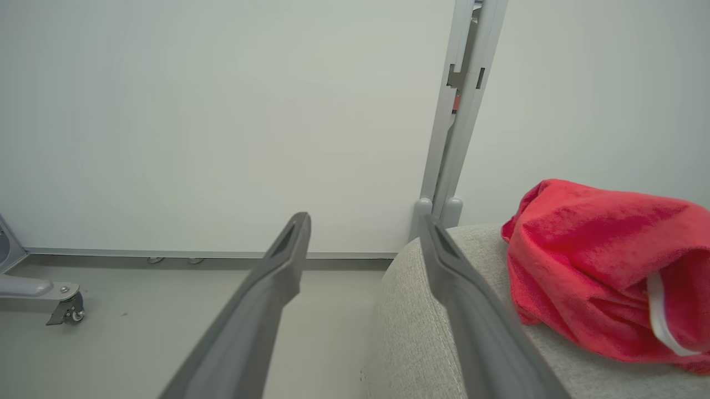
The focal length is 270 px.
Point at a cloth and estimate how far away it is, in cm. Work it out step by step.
Position in the image: (592, 237)
Edge pixels: (597, 353), (623, 191)
Span in pixels = sqrt((623 - 597)^2 + (353 - 191)^2) = 164 px
Real span: about 10.4 cm
Depth = focal length * real span / span in pixels = 270 * 10.4 / 164 = 17.1 cm
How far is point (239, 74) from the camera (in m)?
0.469
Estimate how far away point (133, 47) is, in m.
0.436
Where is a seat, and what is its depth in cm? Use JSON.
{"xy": [412, 369], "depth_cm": 23.4}
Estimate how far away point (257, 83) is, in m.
0.478
